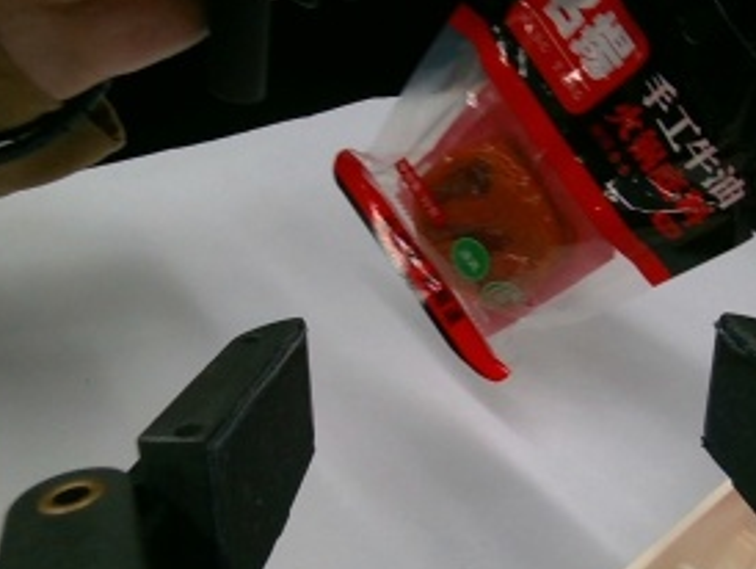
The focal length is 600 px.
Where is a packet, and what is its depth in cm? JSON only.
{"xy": [575, 164], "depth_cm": 18.8}
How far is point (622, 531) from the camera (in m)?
0.23
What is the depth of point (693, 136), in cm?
17.2
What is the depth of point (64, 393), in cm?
29.7
